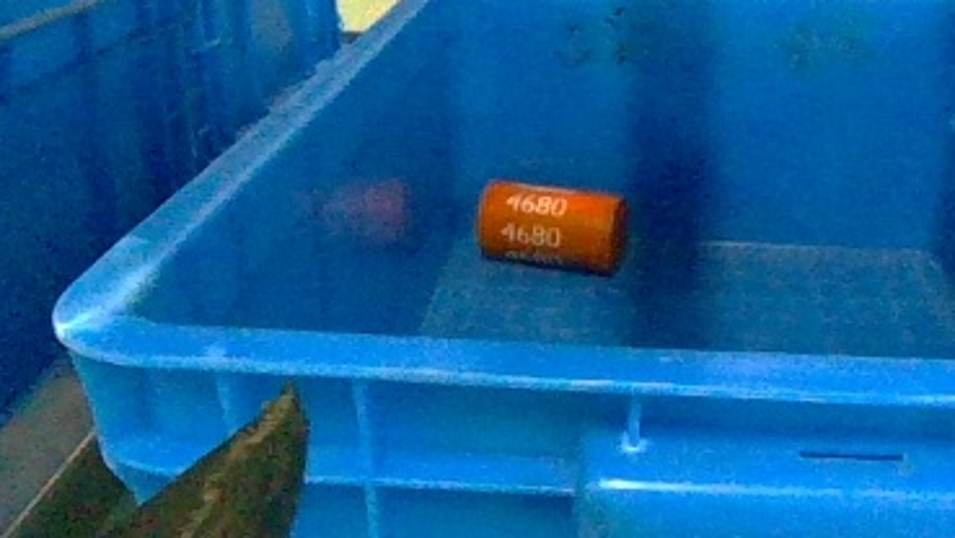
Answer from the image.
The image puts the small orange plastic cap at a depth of 58.4cm.
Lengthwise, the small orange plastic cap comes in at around 8.6cm.
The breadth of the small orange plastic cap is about 4.7cm.
